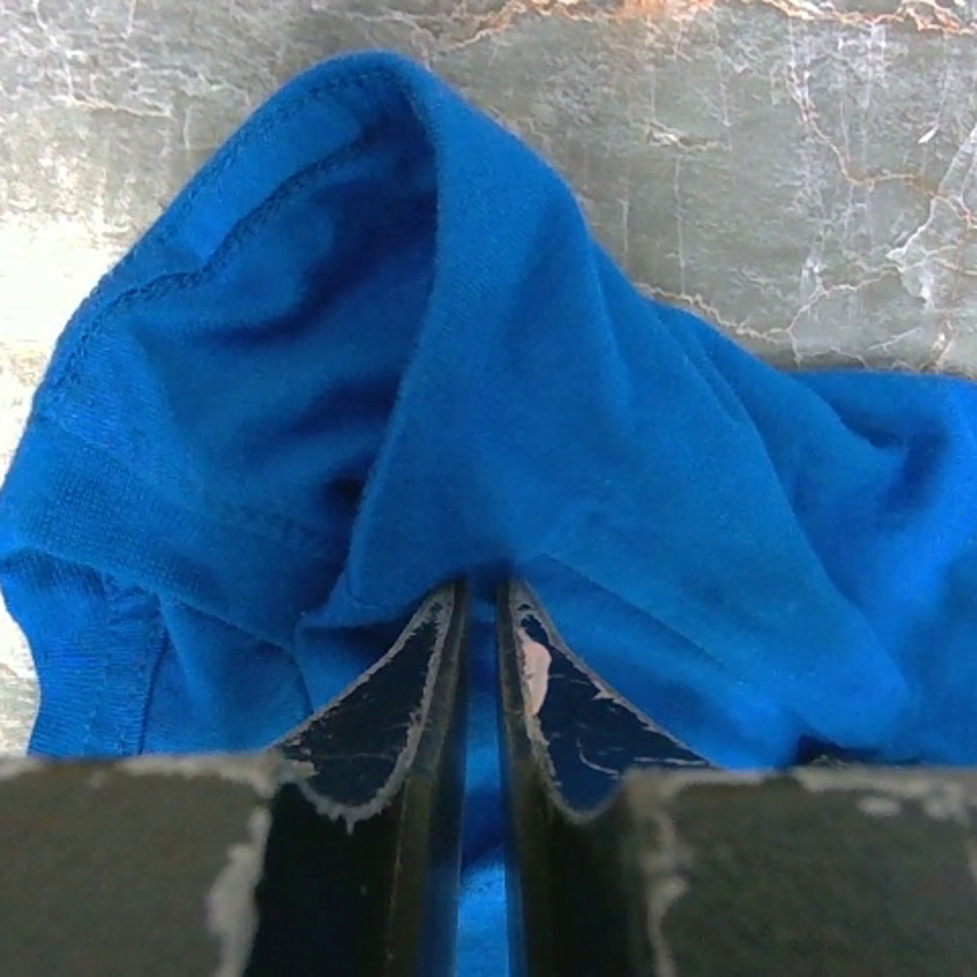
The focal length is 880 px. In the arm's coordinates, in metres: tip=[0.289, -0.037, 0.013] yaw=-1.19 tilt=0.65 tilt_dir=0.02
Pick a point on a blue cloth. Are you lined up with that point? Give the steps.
Blue cloth: at (428, 367)
Where the gripper would land if lowered vertically: (471, 590)
Error right in the image: about -0.011 m
Error up in the image: about 0.043 m
Image right, in the arm's axes = (cos(yaw), sin(yaw)) = (cos(-1.19), sin(-1.19)) = (0.372, -0.928)
Image up, in the arm's axes = (-sin(yaw), cos(yaw)) = (0.928, 0.372)
Move = error right * image right + error up * image up = -0.011 * (0.372, -0.928) + 0.043 * (0.928, 0.372) = (0.036, 0.026) m
New position = tip + move = (0.289, -0.037) + (0.036, 0.026) = (0.325, -0.011) m
Distance to move = sqrt(0.036^2 + 0.026^2) = 0.044 m
Lined up (within 0.02 m)? 0.044 >= 0.02, so no
